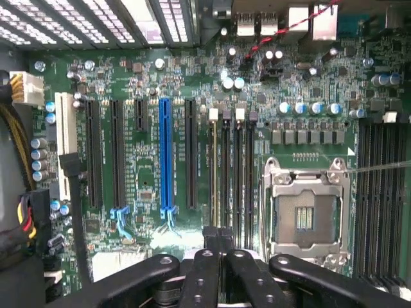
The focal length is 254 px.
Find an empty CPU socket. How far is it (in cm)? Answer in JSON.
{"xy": [305, 215], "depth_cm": 21.3}
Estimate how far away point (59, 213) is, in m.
0.211
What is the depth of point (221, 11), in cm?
17.9
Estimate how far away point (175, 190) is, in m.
0.215
